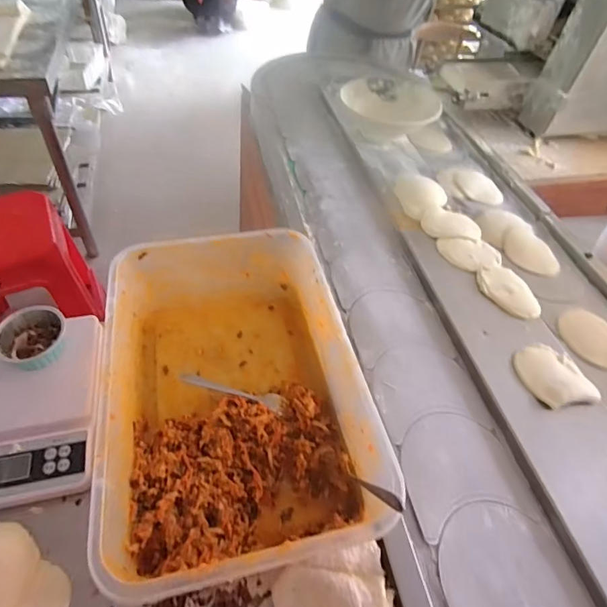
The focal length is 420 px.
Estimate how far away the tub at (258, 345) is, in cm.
50.8
